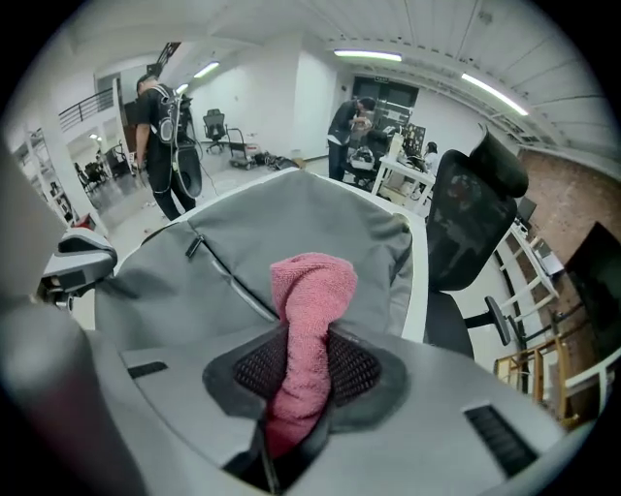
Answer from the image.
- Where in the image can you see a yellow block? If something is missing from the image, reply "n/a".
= n/a
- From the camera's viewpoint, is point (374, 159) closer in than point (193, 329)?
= No.
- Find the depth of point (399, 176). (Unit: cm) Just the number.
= 197.8
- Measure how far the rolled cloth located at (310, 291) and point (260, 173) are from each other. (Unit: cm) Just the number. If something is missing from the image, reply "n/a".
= 303.8
